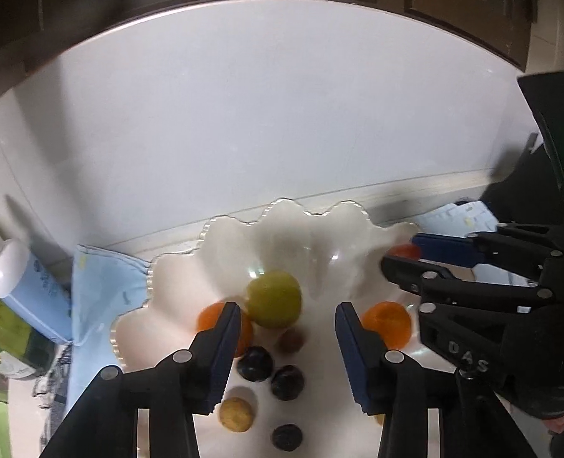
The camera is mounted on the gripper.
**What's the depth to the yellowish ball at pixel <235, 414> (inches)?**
5.5

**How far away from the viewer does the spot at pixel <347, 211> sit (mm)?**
230

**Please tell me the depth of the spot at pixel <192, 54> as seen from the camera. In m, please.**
0.136

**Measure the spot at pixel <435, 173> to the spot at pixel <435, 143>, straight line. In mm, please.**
50

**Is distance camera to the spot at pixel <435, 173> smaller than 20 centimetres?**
No

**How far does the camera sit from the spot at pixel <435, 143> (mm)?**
252

